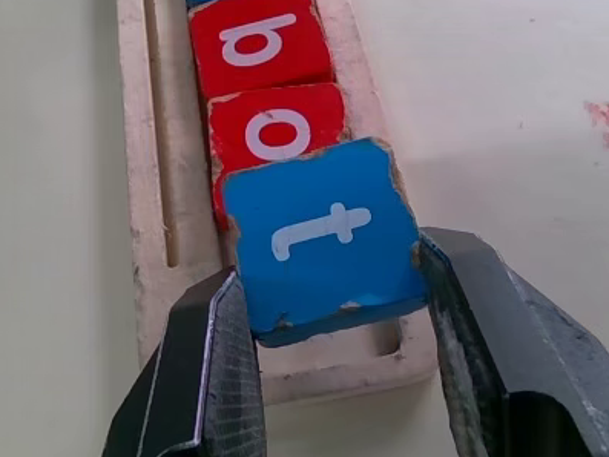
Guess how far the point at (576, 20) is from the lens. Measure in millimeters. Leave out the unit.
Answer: 160
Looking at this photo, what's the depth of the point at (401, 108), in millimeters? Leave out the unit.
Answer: 150
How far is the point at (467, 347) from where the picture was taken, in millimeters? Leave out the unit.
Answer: 70
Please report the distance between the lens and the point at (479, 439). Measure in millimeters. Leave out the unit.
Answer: 68
